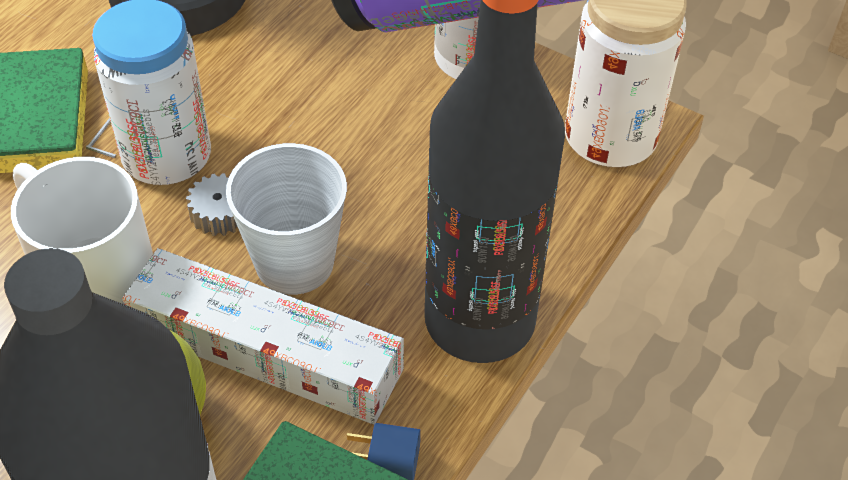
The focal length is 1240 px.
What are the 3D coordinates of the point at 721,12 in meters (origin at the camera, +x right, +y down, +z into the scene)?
(0.579, -0.443, 2.411)

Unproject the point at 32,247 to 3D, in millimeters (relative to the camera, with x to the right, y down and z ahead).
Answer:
(-243, 5, 769)

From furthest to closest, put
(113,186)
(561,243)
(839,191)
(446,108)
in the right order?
(839,191) > (561,243) > (113,186) > (446,108)

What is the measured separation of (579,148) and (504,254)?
0.220 metres

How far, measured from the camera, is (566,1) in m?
0.715

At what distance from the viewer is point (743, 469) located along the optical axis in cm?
180.3

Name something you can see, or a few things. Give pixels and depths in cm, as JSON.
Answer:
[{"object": "mug", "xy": [83, 218], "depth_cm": 85.4}, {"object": "jar", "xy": [152, 91], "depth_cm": 82.8}]

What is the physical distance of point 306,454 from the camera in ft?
2.443

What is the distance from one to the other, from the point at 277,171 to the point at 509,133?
0.230 metres

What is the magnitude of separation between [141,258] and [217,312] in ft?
0.217

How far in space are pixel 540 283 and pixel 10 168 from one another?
40.4 centimetres

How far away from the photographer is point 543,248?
2.462 feet

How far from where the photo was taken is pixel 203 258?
0.868m

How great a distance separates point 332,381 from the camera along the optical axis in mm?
767

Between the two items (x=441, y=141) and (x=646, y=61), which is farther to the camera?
(x=646, y=61)

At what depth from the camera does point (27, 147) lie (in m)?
0.896

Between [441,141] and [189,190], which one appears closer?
[441,141]

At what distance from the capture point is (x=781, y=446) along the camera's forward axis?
1827 mm
